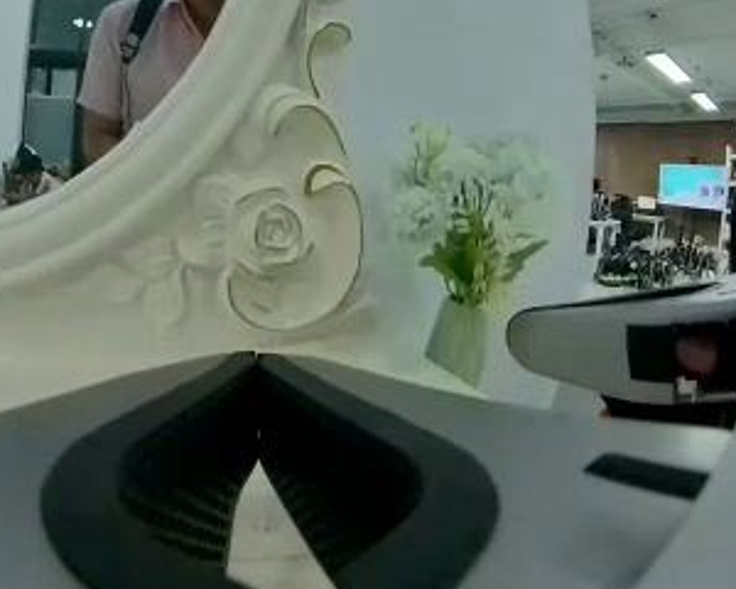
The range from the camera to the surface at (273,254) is 251 millimeters.
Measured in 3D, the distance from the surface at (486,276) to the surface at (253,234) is 170 millimeters.
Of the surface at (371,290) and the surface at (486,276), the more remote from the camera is the surface at (371,290).
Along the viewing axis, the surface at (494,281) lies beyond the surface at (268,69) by 61 millimeters.
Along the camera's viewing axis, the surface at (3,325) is 183 millimeters out.
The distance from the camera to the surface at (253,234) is 239 millimeters.
